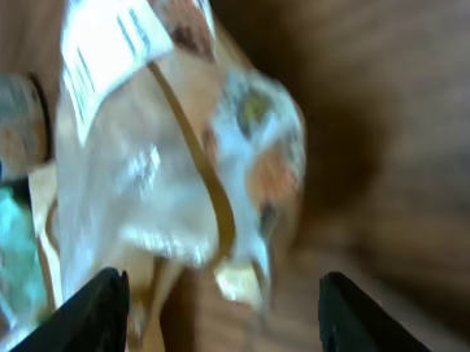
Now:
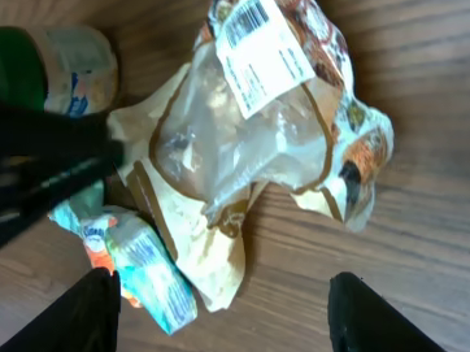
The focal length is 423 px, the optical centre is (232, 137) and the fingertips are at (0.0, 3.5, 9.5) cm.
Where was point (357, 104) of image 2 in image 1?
[257, 90]
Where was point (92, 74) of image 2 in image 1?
[1, 124]
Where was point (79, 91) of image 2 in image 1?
out of view
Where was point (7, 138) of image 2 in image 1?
out of view
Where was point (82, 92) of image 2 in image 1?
out of view
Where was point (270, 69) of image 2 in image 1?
[103, 50]
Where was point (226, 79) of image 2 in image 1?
[66, 83]
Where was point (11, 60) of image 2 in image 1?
out of view
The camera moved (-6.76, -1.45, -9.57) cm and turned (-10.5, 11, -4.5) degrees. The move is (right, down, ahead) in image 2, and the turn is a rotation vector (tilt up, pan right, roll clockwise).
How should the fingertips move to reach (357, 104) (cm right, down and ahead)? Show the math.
Same point in image 1: (257, 90)
Lens distortion: small
With the camera's turn undone = (257, 90) rotated by (10.5, -11, 4.5) degrees = (182, 7)
Shift in x = 182 - 357 = -175 px
Pixels from centre = 182 - 232 = -50 px
Depth = (focal length · move right - pixels from centre · move ahead) / shift = (423 · (-6.76) - (-50) · (-9.57)) / (-175) = (-2859.48 - 478.5) / (-175) = -3337.98 / (-175) = 19.1 cm
Right of the camera = (x - centre x) · depth / focal length = (357 - 232) · 19.1 / 423 = 5.6 cm
Down from the camera = (y - centre y) · depth / focal length = (104 - 137) · 19.1 / 423 = -1.5 cm
Offset = (right, down, depth) - fingertips = (5.6, -1.5, 19.1) - (0.0, 3.5, 9.5) = (5.6, -5.0, 9.6) cm
Between the fingers? no
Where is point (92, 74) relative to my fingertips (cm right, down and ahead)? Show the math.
Same point in image 1: (1, 124)
Lens distortion: small
With the camera's turn undone = (1, 124) rotated by (10.5, -11, 4.5) degrees = (-122, 12)
Shift in x = -122 - 92 = -214 px
Pixels from centre = -122 - 232 = -354 px
Depth = (focal length · move right - pixels from centre · move ahead) / shift = (423 · (-6.76) - (-354) · (-9.57)) / (-214) = (-2859.48 - 3387.78) / (-214) = -6247.26 / (-214) = 29.2 cm
Right of the camera = (x - centre x) · depth / focal length = (92 - 232) · 29.2 / 423 = -9.7 cm
Down from the camera = (y - centre y) · depth / focal length = (74 - 137) · 29.2 / 423 = -4.3 cm
Offset = (right, down, depth) - fingertips = (-9.7, -4.3, 29.2) - (0.0, 3.5, 9.5) = (-9.7, -7.8, 19.7) cm
Between the fingers? no
